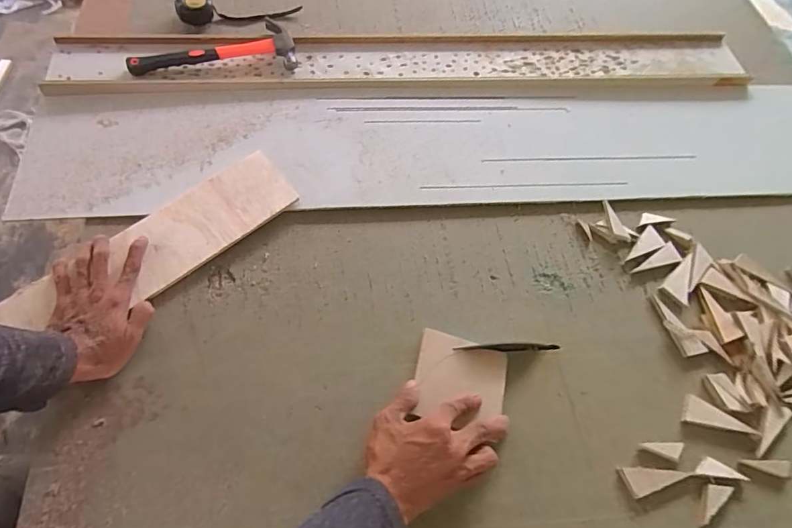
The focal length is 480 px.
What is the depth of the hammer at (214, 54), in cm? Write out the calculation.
Opposite edges: (125, 60), (296, 53)
Actual size across the line of sight ≈ 28.4 cm
Size in pixels = √((296 - 125)² + (60 - 53)²) = 171 px
Depth = focal length × actual size / size in pixels = 480 × 28.4 / 171 = 79.7 cm
